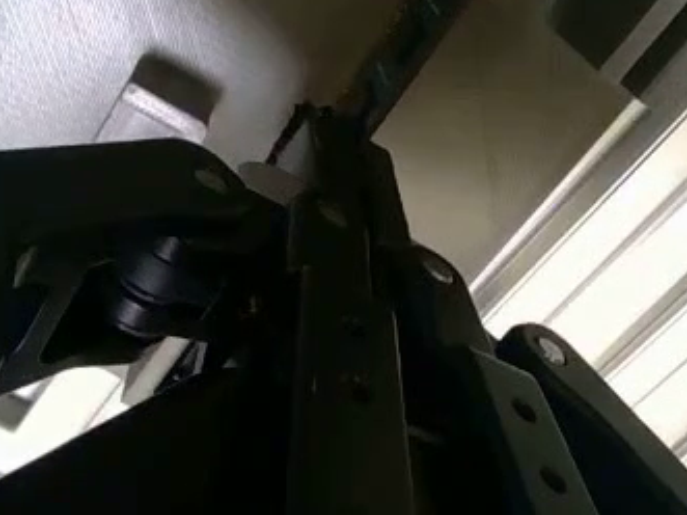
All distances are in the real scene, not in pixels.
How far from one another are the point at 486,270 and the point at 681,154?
0.051 metres

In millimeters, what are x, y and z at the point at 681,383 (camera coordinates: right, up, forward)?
(89, -33, 224)

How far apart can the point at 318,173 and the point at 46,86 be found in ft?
0.205

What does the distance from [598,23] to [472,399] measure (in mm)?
93

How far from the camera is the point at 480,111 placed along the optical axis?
167 millimetres

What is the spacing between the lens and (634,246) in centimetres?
19.9

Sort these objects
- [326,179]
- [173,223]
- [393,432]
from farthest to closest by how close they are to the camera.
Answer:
[326,179] > [173,223] > [393,432]

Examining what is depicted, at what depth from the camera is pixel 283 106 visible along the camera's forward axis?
0.164 meters

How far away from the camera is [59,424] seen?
0.214 meters

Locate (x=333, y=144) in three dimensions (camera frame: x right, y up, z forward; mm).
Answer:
(-2, 20, 141)

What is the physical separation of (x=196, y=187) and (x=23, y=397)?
4.95 inches

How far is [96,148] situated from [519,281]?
12.4 cm

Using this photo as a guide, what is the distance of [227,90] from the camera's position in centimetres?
16.1

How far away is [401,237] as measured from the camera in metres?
0.125

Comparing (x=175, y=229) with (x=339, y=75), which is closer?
(x=175, y=229)

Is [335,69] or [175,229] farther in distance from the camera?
[335,69]

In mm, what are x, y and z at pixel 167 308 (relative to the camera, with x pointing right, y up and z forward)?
(-23, -7, 106)

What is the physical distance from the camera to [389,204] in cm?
13.0

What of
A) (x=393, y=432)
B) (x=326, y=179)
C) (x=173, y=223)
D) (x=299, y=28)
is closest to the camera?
(x=393, y=432)

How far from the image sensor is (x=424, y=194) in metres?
0.176

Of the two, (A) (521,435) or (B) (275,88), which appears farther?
(B) (275,88)

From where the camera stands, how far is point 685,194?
19.2cm

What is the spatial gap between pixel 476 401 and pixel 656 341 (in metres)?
0.141
